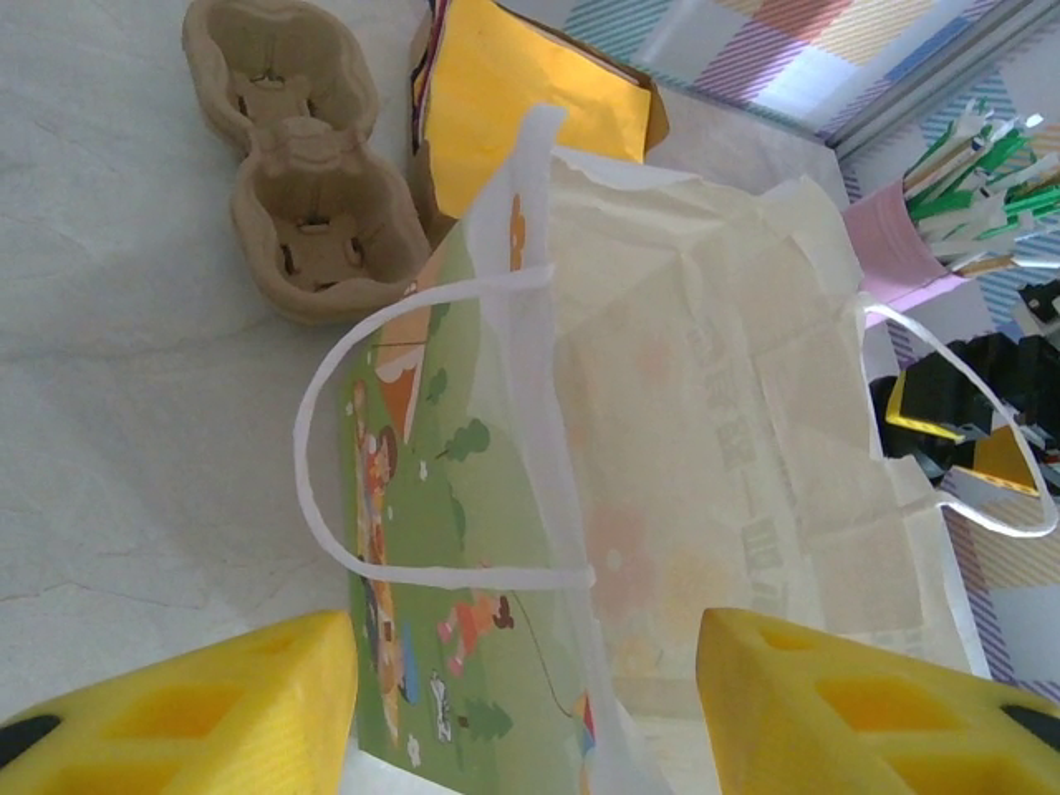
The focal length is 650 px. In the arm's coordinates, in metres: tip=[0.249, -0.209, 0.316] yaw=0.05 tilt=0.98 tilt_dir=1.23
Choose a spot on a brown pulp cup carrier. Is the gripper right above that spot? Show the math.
Brown pulp cup carrier: at (298, 166)
Spot straight below the gripper: (238, 677)
Offset right in the image ≈ -0.018 m (as if seen from straight overhead; perspective puts the point's pixel right of the landing spot)
Offset up in the image ≈ 0.272 m
Image right, in the arm's axes = (cos(yaw), sin(yaw)) = (cos(0.05), sin(0.05)) = (0.999, 0.050)
Image up, in the arm's axes = (-sin(yaw), cos(yaw)) = (-0.050, 0.999)
Move = offset right · image right + offset up · image up = -0.018 · (0.999, 0.050) + 0.272 · (-0.050, 0.999) = (-0.032, 0.271) m
New position = tip + move = (0.249, -0.209) + (-0.032, 0.271) = (0.217, 0.062) m
Distance to move = √((-0.032)² + 0.271²) = 0.273 m
Lined up (within 0.02 m)? 0.273 ≥ 0.02, so no
